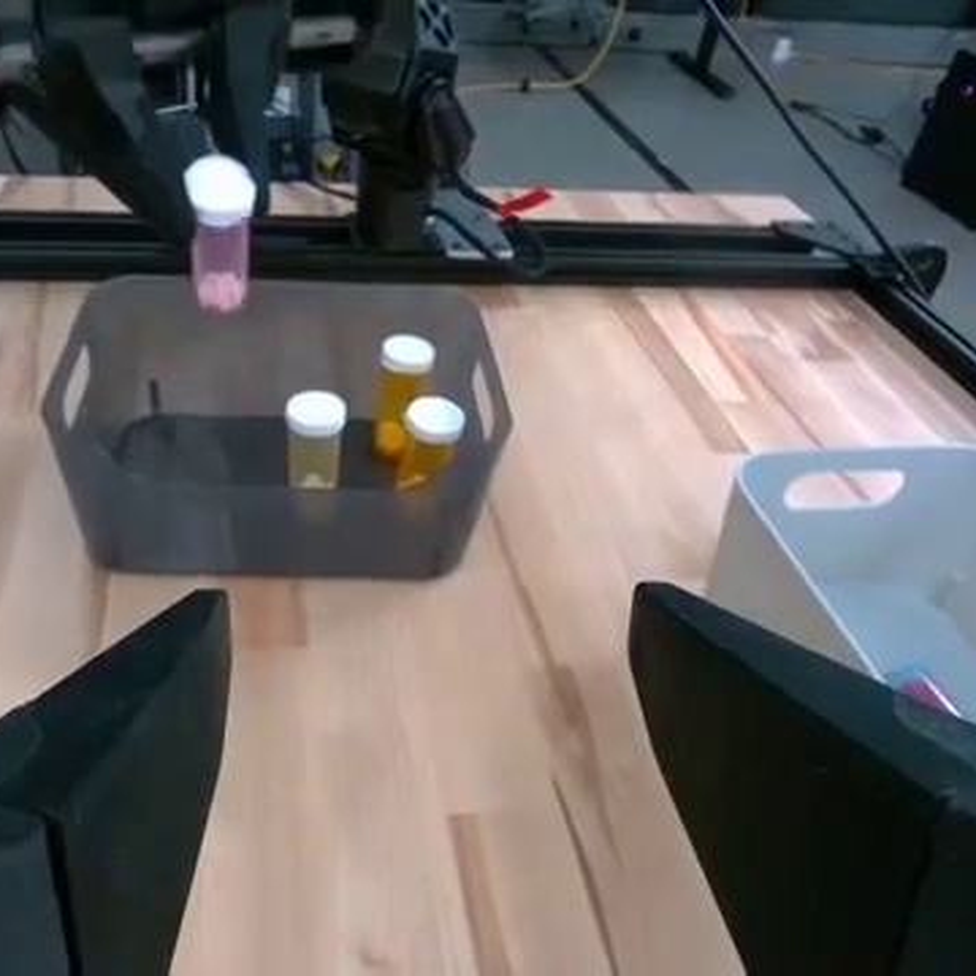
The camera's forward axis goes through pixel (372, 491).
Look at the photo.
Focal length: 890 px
State the position of the pink medicine bottle relative to the fingertips of the gripper as x, y, z values in inches, with the camera axes being x right, y down, z forward. Answer: (-2.5, -5.0, 8.1)
